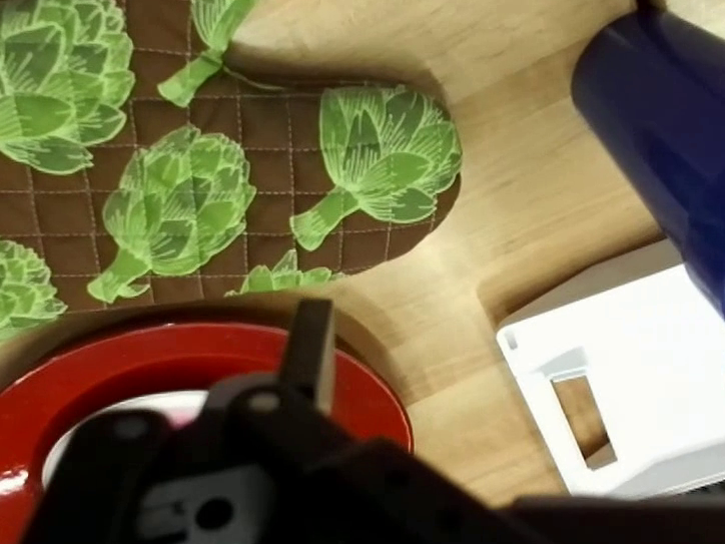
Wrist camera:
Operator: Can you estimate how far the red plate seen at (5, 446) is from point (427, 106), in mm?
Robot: 284
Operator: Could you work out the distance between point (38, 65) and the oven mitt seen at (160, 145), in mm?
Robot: 52
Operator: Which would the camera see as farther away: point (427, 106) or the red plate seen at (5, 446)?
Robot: red plate seen at (5, 446)
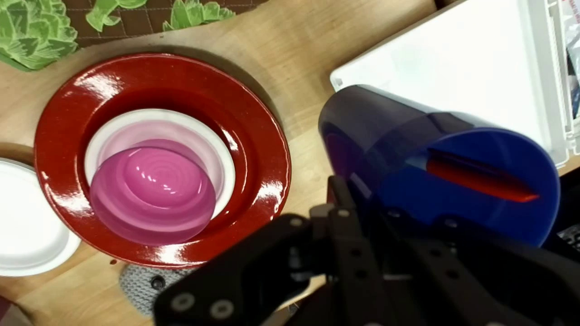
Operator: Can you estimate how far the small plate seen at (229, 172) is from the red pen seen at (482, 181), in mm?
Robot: 254
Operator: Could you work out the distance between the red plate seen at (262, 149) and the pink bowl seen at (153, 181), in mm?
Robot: 127
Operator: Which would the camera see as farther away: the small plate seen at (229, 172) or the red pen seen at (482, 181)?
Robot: small plate
